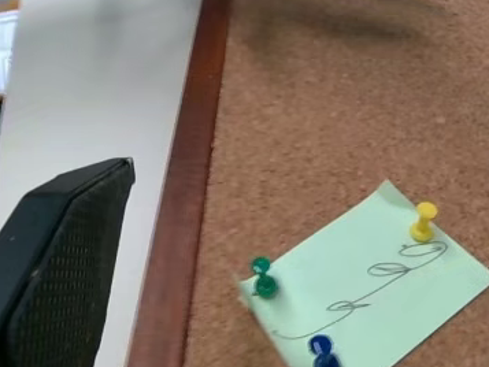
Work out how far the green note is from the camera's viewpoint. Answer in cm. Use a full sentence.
Relative to the camera, the green note sits at a depth of 16.9 centimeters.
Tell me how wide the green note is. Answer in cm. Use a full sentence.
To grasp the green note, the gripper must open about 5.9 centimeters.
